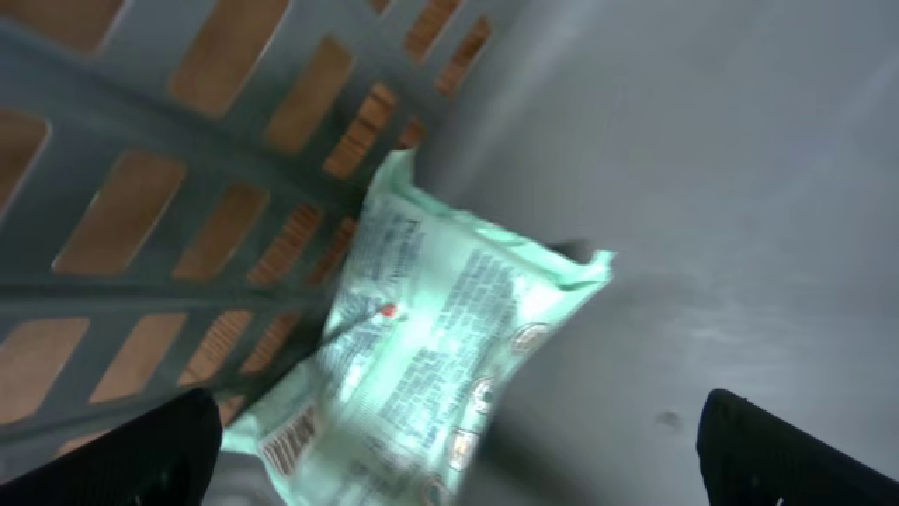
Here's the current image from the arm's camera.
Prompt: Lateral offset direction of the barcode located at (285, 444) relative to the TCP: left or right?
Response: Left.

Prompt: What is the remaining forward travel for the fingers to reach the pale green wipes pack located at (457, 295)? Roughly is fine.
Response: Roughly 4 cm.

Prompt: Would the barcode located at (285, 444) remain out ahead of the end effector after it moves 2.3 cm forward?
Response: Yes.

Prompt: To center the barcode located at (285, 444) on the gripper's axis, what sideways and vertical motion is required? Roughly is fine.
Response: Left: 5 cm and down: 5 cm.

